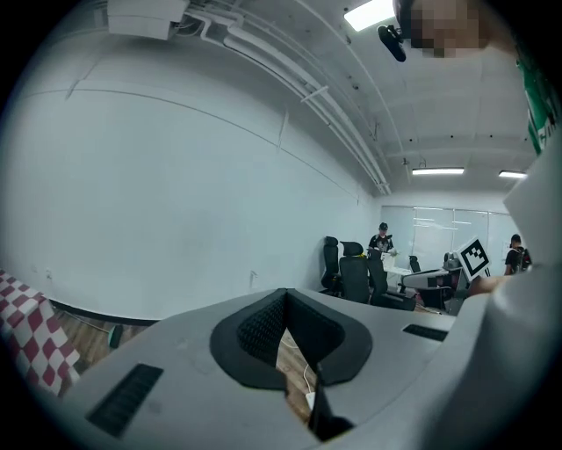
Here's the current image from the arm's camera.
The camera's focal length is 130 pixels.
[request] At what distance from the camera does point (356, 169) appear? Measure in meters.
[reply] 2.823 meters
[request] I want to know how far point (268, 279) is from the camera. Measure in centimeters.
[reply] 154.8 centimeters
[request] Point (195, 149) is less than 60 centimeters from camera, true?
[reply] no
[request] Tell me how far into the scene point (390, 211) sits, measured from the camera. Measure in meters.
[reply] 3.290 meters
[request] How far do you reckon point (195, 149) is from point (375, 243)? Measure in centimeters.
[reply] 285.7 centimeters
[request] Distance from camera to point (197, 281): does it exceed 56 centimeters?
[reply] yes
